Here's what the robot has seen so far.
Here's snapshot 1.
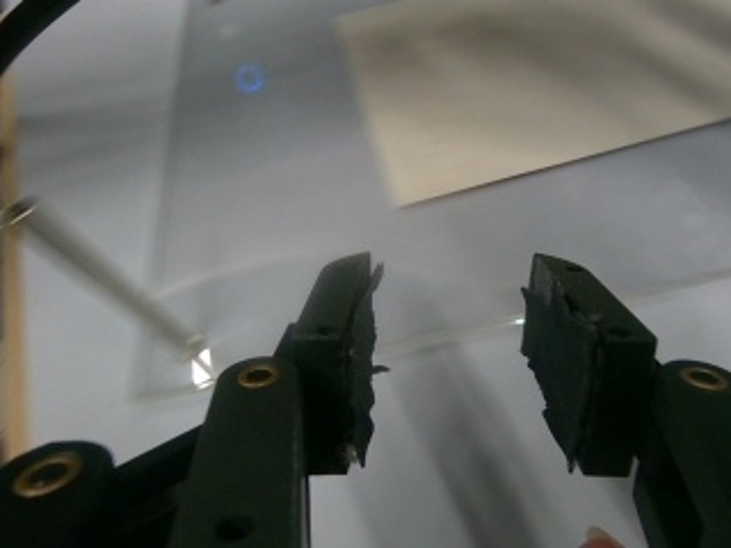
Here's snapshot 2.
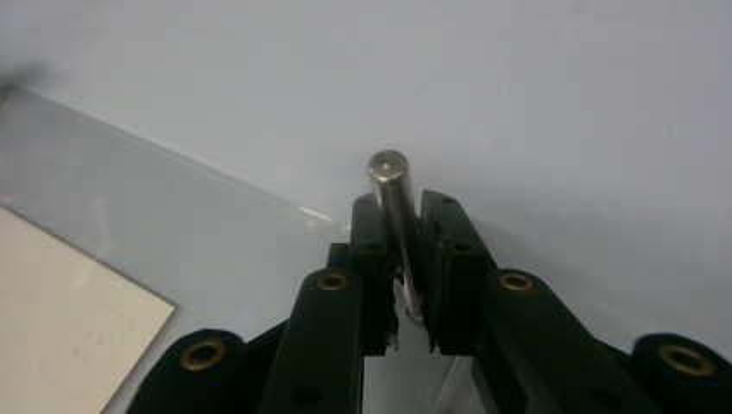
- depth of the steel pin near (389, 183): 8.1cm
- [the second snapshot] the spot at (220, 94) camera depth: 19.9cm
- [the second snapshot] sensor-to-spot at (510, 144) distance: 13.9cm
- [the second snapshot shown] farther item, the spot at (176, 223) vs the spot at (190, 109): the spot at (190, 109)
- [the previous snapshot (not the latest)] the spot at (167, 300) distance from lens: 17.5cm
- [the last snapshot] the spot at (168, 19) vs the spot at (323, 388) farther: the spot at (168, 19)
